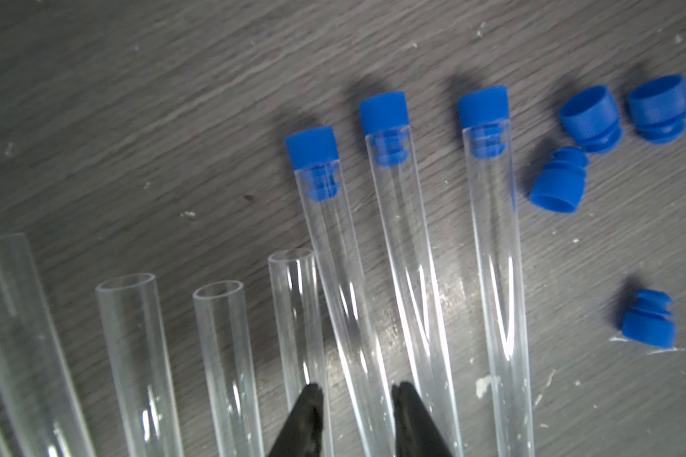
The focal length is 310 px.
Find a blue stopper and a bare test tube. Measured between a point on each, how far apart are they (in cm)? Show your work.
Blue stopper: pixel (560, 187), depth: about 10.6 cm
Bare test tube: pixel (129, 307), depth: about 10.0 cm
Gap in the image plane: about 15.0 cm
Depth gap = 10.6 - 10.0 = 0.6 cm
Distance = sqrt(gap in the image plane^2 + depth gap^2) = sqrt(15.0^2 + 0.6^2) = 15.0 cm
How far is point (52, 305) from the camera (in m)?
0.101
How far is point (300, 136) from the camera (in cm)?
9.5
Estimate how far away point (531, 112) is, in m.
0.115
